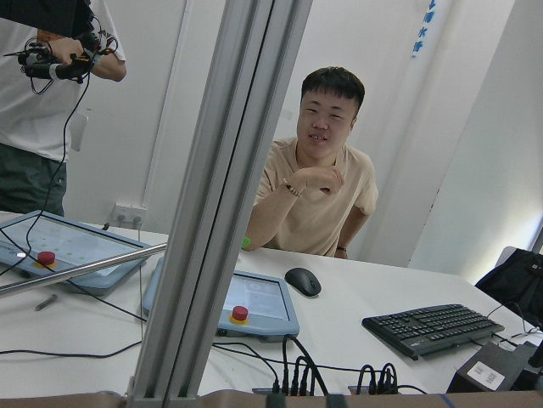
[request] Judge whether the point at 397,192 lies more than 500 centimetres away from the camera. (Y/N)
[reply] N
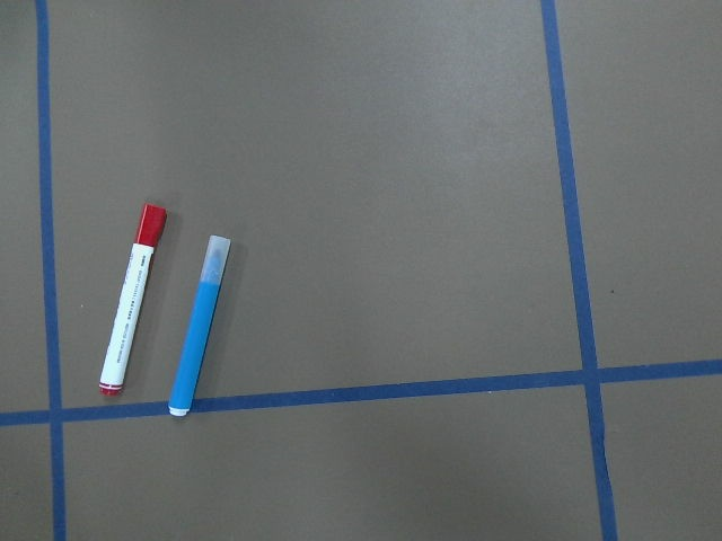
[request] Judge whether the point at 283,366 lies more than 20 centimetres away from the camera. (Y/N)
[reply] Y
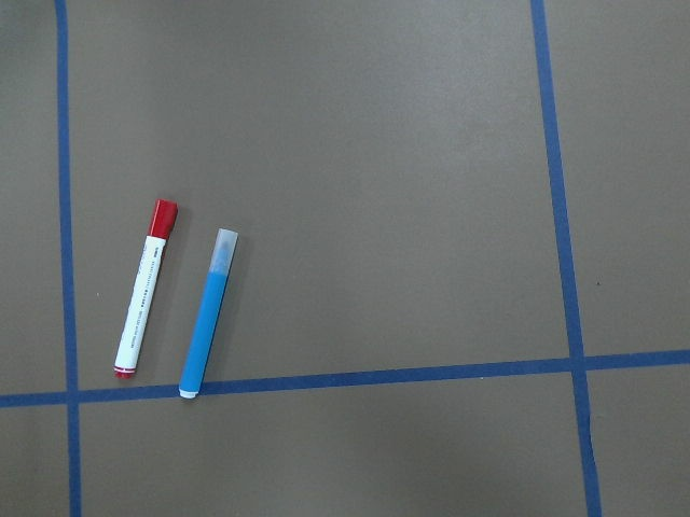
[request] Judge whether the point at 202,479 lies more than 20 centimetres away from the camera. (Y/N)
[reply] Y
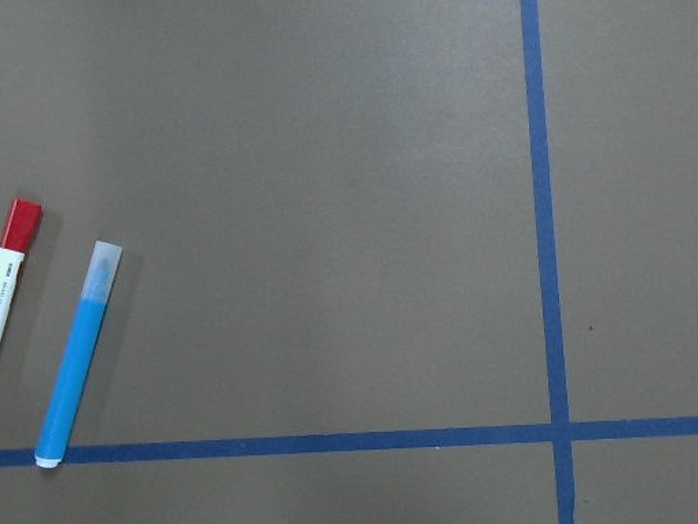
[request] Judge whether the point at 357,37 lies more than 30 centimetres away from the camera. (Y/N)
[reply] Y
